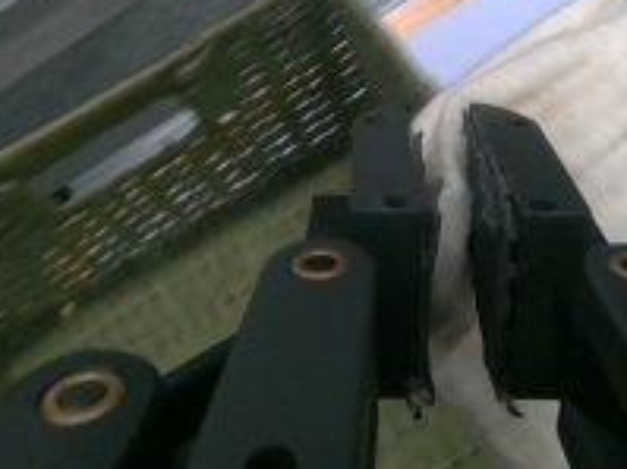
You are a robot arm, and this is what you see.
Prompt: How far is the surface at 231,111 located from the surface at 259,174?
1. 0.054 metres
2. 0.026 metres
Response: 1

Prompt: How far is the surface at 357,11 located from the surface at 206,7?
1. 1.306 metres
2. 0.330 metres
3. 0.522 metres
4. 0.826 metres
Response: 1

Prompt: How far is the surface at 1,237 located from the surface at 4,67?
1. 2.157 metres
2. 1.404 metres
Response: 2

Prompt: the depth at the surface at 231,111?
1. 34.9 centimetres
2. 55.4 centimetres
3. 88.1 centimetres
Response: 1

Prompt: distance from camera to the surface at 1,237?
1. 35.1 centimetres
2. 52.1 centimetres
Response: 1

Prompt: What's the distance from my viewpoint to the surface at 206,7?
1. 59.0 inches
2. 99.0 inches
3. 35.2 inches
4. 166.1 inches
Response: 1

